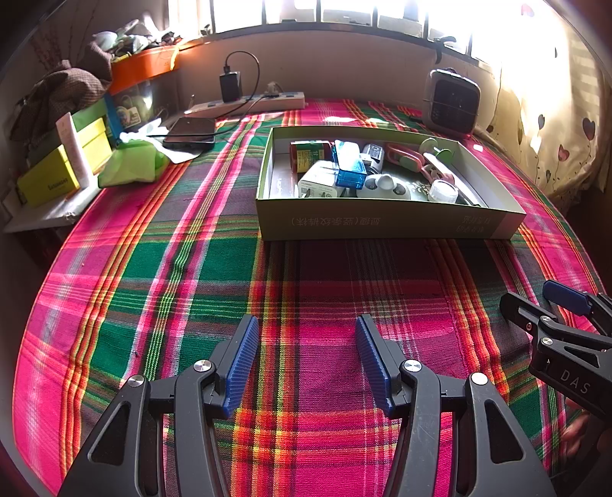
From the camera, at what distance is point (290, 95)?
15.82 inches

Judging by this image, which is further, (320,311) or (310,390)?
(320,311)

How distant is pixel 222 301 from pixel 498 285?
0.202m

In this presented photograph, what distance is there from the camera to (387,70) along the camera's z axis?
0.427 metres

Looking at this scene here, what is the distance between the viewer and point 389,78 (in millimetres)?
441

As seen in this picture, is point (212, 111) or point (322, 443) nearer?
point (322, 443)

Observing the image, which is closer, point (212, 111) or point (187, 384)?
point (187, 384)

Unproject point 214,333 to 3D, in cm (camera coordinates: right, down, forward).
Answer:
(-5.1, 4.2, 12.2)

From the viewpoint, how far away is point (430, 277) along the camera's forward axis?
0.145 meters

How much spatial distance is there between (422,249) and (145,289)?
0.672 ft

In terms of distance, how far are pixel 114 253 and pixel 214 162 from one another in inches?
6.14

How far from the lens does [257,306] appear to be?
134 mm

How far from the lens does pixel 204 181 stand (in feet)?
0.739

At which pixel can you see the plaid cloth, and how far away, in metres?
(191, 275), 0.147 metres

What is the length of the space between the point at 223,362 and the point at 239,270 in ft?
0.263

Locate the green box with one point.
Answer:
[382,226]

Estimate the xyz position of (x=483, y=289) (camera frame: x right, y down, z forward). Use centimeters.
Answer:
(13.2, 2.2, 13.7)

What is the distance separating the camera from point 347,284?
0.143 m

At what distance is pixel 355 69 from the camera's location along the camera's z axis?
17.17 inches
